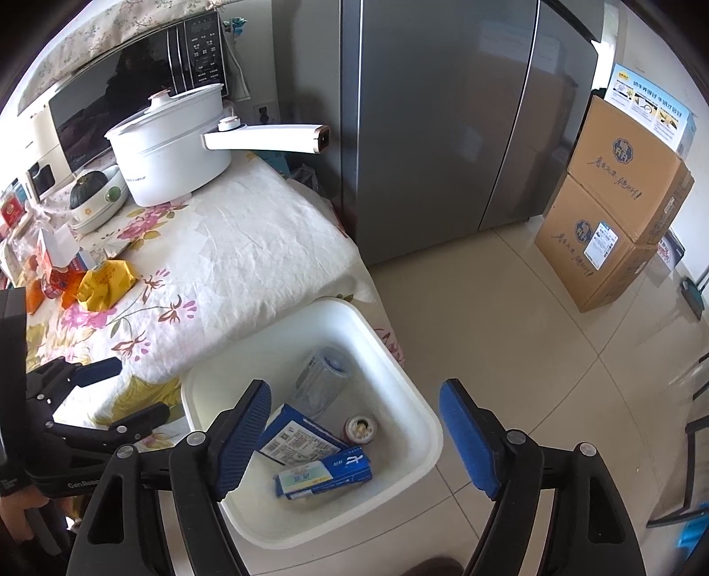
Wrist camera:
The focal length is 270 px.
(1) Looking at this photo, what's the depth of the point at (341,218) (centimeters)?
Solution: It's roughly 57 cm from the lens.
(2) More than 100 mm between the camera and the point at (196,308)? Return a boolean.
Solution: true
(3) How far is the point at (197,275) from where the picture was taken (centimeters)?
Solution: Roughly 27 cm.
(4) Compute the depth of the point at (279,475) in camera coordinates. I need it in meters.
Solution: 0.33 m from the camera.
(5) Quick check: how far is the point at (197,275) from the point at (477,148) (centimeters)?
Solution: Around 58 cm, point to point.
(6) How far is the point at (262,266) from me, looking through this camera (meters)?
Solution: The depth is 0.28 m.
